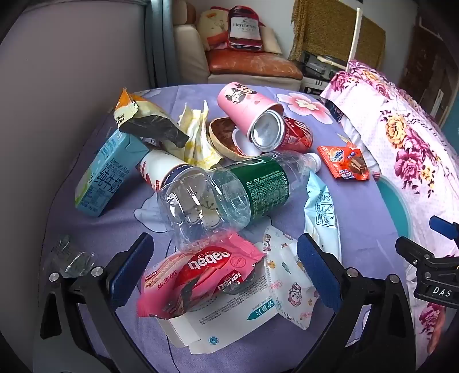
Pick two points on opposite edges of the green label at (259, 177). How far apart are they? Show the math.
Real span: about 5.2 cm
Opposite edges: (251, 158), (273, 207)
Apparent span = sqrt((273 - 251)^2 + (207 - 158)^2) = 54 px
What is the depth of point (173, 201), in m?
0.132
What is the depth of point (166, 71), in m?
0.823
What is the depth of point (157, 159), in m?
0.193
